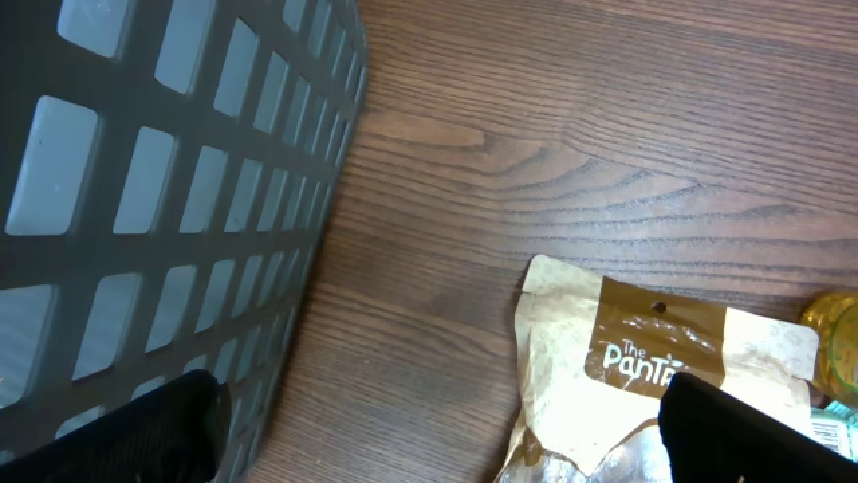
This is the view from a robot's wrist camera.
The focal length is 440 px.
Your fingertips get to the grey plastic basket at pixel 180,105 if you move the hand 2.9 in to the left, 2.1 in up and 2.4 in forward.
To be level with the packet at pixel 609,336, the gripper must still advance 4.8 in.
Horizontally, the packet at pixel 609,336 is offset from the gripper to the right.
I need to move sideways to line up with the bottle at pixel 829,315, and the move is 8.4 in to the right.
